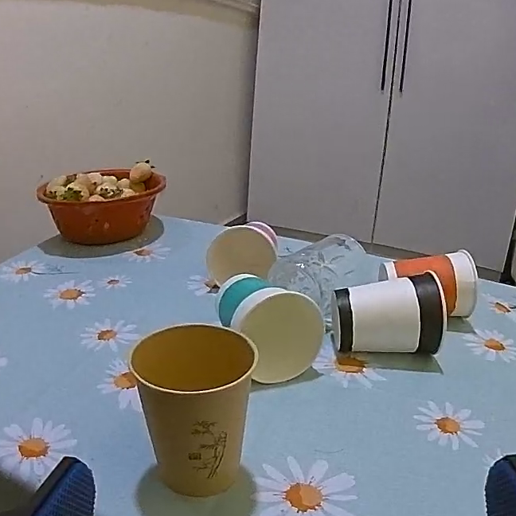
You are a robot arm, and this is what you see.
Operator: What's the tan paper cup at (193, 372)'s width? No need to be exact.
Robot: 6 centimetres.
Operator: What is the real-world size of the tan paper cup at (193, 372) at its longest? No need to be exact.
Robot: 10 centimetres.
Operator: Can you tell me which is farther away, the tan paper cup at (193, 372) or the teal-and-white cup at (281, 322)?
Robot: The teal-and-white cup.
